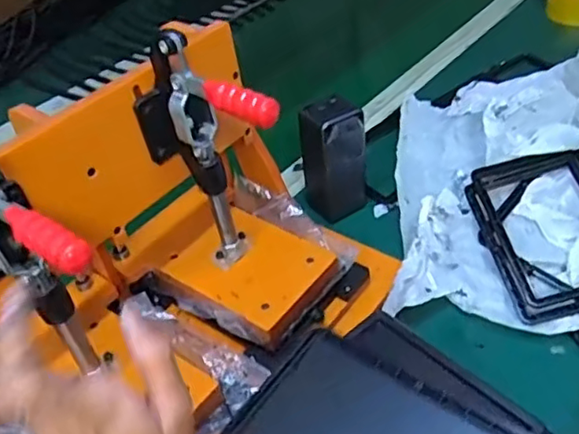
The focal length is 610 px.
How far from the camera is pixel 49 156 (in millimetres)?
430

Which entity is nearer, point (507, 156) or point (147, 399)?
point (147, 399)

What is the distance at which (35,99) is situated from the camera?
39.39 inches

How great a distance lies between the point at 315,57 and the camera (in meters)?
1.228

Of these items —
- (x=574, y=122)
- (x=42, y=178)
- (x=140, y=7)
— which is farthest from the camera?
(x=140, y=7)

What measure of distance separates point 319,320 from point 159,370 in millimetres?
263

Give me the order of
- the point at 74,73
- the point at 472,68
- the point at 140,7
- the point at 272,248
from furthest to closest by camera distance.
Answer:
the point at 140,7 > the point at 74,73 > the point at 472,68 > the point at 272,248

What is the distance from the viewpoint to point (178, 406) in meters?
0.303

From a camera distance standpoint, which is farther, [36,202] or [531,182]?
[531,182]

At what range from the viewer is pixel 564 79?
0.608m

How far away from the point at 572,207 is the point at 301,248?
27.8 cm

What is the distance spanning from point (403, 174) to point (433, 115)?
96 mm

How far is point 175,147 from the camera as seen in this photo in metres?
0.500

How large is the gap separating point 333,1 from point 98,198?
936mm

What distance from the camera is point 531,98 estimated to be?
0.614 m

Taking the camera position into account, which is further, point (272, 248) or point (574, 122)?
point (574, 122)

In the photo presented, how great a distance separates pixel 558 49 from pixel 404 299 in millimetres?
611

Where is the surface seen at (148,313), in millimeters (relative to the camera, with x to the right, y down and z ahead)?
(-124, 85, 544)

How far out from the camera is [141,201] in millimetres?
513

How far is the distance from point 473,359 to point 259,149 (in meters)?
0.282

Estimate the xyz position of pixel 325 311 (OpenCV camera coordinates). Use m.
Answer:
(0.033, 0.087, 0.555)

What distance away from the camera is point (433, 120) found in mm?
721

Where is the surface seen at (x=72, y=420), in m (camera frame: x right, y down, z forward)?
(-0.095, 0.089, 0.272)
